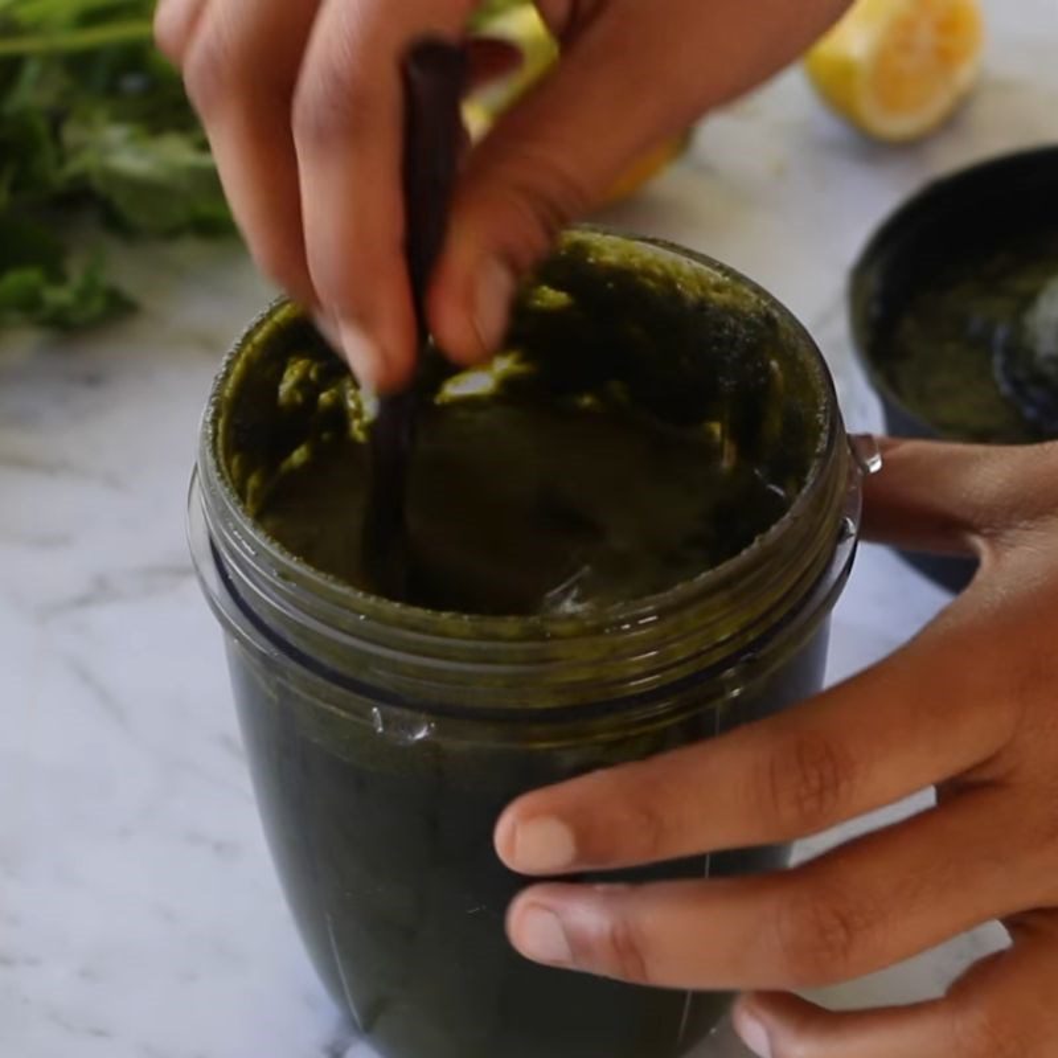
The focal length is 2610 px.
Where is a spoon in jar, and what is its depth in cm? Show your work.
Pixel: (421, 253)
Edge pixels: (381, 594), (441, 42)
Size in pixels = √((441 − 381)² + (594 − 42)²) = 555 px
Physical size ≈ 8.5 cm
Depth = focal length × physical size ÷ size in pixels = 2610 × 8.5 ÷ 555 = 40.0 cm
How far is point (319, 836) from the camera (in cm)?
44.0
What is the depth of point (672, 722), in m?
0.410
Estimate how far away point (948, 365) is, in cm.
60.0
